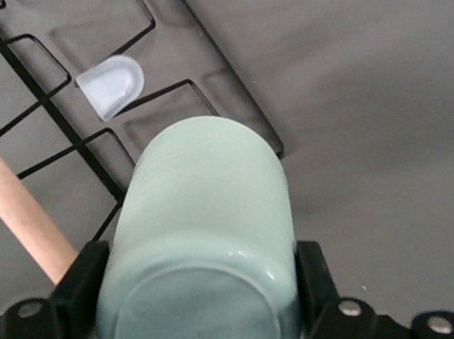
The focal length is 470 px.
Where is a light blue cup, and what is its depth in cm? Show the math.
Location: (197, 314)
Edge pixels: (111, 255), (292, 255)
Apparent span = 292 - 111 = 181 px
True span ≈ 5.4 cm
Distance = focal length × true span / apparent span = 470 × 5.4 / 181 = 14.0 cm
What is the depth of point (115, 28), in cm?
33.6
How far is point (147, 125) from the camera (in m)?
0.355
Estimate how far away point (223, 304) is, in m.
0.127
